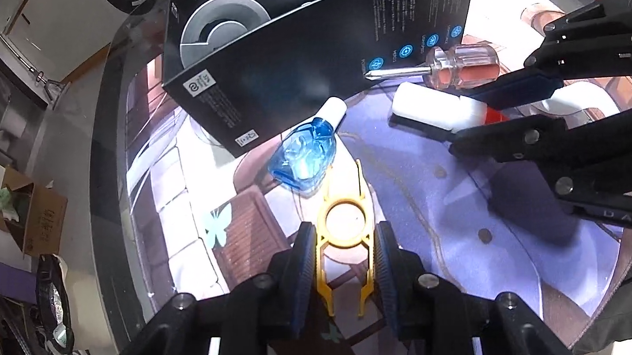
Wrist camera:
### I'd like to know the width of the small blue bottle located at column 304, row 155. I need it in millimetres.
Probably around 26 millimetres.

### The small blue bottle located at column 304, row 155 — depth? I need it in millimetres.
Roughly 135 millimetres.

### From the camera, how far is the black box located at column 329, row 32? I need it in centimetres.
It's roughly 11.7 centimetres from the lens.

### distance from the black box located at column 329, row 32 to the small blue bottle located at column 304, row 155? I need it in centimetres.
approx 6.2 centimetres

